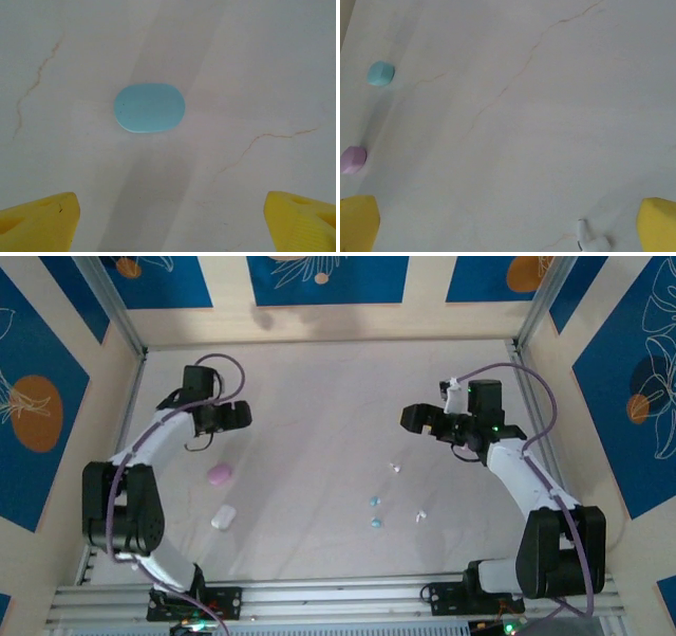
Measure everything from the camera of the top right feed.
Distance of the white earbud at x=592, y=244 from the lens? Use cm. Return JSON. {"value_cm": 22.4}
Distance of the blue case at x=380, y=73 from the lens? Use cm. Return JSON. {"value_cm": 47.9}
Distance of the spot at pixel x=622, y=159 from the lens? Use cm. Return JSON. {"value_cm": 22.6}
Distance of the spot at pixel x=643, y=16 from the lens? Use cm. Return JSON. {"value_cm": 23.7}
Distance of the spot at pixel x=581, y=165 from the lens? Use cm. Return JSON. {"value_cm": 24.6}
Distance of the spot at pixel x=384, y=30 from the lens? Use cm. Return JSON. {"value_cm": 56.3}
